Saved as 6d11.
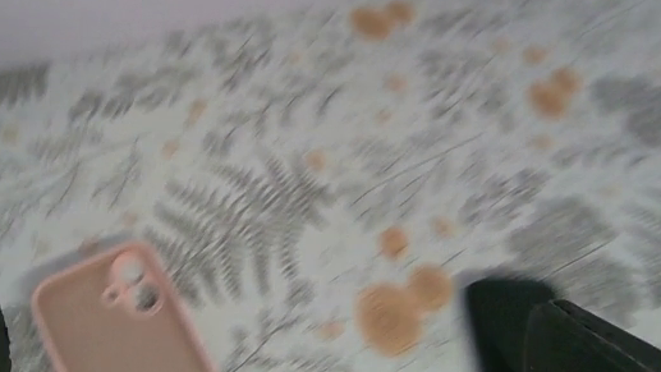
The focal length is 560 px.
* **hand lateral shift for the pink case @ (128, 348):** 7.7 centimetres left
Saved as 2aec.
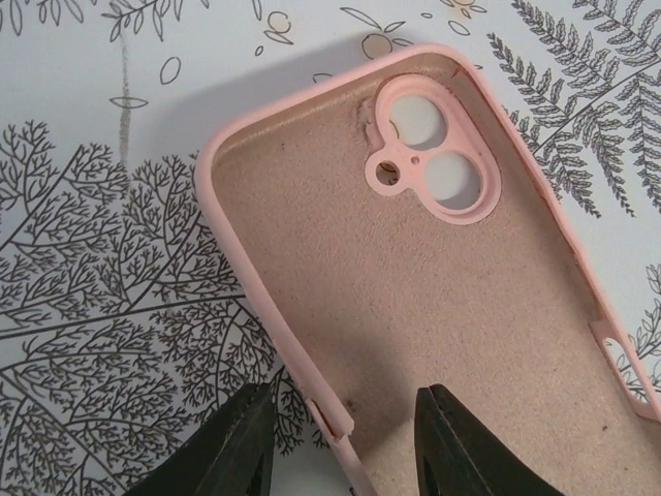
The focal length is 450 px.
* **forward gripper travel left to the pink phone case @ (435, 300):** 2.1 centimetres
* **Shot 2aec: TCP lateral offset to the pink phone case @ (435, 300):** 2.1 centimetres right
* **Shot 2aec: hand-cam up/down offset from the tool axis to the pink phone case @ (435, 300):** 1.4 centimetres up
